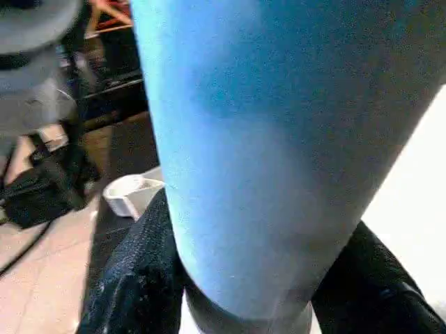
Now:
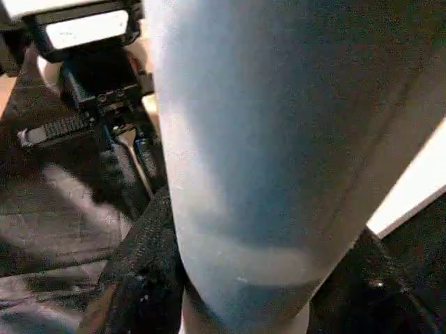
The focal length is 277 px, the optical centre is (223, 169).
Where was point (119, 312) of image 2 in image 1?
on the gripper
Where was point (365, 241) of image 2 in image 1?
on the gripper
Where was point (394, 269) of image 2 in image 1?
on the gripper
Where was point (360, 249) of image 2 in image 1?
on the gripper
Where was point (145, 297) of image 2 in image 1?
on the gripper
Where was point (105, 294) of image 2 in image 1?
on the gripper
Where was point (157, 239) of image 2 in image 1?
on the gripper
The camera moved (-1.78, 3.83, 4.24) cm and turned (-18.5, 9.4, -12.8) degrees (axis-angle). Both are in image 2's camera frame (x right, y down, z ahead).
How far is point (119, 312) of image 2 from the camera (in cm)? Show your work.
Same point in image 1: it moves with the camera, so can't triangulate
Estimated depth ≈ 5.9 cm
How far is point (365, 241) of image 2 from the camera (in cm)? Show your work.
Same point in image 1: it moves with the camera, so can't triangulate
Estimated depth ≈ 7.8 cm
